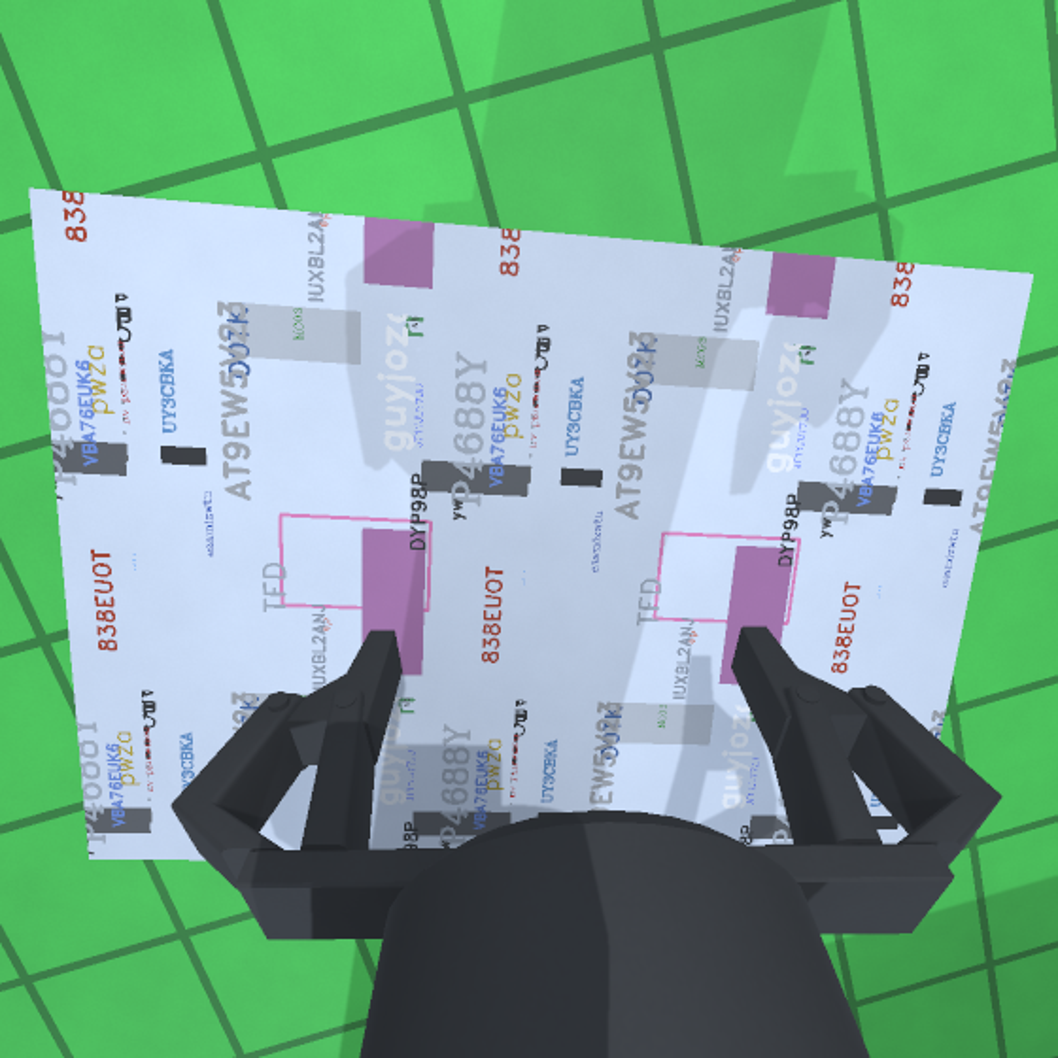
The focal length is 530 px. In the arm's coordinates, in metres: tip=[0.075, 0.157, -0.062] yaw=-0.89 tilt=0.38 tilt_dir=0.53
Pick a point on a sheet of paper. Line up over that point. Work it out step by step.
Sheet of paper: at (499, 501)
Where the gripper would land: (555, 612)
Offset right in the picture ≈ -0.017 m
Offset up in the picture ≈ 0.037 m
Picture right, in the arm's axes = (cos(yaw), sin(yaw)) = (cos(-0.89), sin(-0.89)) = (0.629, -0.777)
Picture up, in the arm's axes = (-sin(yaw), cos(yaw)) = (0.777, 0.629)
Move = offset right × picture right + offset up × picture up = -0.017 × (0.629, -0.777) + 0.037 × (0.777, 0.629) = (0.018, 0.036) m
Goal = tip + move = (0.075, 0.157) + (0.018, 0.036) = (0.093, 0.193) m
Length of the move = √(0.018² + 0.036²) = 0.040 m
Lined up before moving (within 0.02 m)? 0.040 ≥ 0.02, so no
